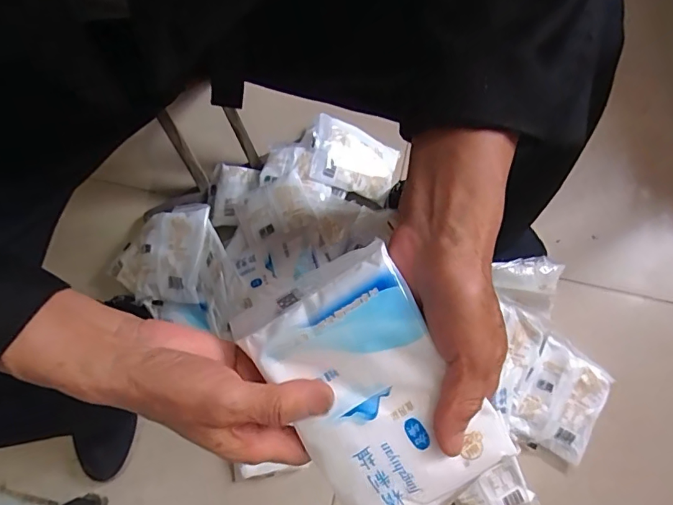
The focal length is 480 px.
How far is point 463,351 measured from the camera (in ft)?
0.872

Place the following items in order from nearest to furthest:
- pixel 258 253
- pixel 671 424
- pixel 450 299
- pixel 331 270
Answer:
pixel 450 299 → pixel 331 270 → pixel 258 253 → pixel 671 424

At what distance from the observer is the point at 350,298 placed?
29.0cm

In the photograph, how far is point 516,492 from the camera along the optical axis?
2.204 ft

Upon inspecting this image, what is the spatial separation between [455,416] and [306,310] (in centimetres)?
10.7

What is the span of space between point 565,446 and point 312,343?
585mm

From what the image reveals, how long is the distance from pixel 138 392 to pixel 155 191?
0.621 m

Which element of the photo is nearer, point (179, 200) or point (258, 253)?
point (258, 253)

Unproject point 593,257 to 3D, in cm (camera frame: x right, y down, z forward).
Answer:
(41.7, 0.8, 77.8)

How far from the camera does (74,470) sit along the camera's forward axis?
27.80 inches

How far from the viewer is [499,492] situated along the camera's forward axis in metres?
0.669

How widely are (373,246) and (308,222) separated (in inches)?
15.19

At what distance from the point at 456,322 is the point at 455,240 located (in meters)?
0.046

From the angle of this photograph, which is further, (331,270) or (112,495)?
(112,495)

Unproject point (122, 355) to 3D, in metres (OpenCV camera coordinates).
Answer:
(-0.128, 0.061, 0.285)

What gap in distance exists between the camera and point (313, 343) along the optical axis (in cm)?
29.2

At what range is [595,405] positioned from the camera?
27.78 inches

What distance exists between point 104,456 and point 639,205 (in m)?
0.937

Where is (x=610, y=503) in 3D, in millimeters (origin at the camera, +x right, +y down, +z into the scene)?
(413, 378, 722)

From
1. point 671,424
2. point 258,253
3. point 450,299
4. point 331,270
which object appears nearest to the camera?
point 450,299

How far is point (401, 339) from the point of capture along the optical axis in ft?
0.931

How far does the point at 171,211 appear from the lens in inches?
30.00
